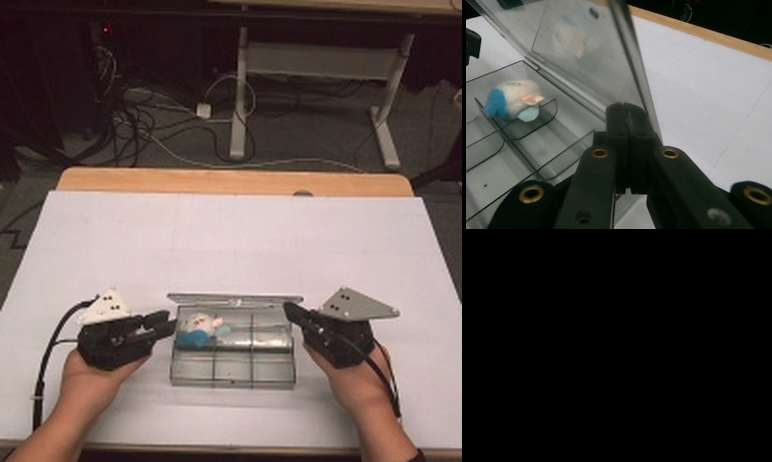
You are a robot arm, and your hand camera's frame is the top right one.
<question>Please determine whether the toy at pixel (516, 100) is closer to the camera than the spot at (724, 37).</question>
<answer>Yes</answer>
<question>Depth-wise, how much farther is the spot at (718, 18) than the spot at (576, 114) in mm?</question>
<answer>1307 mm</answer>
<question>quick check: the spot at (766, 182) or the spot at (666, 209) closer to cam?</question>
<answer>The spot at (666, 209)</answer>
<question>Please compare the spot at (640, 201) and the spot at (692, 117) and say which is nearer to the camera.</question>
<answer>The spot at (640, 201)</answer>
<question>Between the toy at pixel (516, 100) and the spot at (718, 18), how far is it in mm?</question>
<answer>1721 mm</answer>
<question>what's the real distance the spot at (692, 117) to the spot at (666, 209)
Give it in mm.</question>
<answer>188 mm</answer>
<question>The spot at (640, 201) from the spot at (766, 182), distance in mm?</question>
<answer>112 mm</answer>
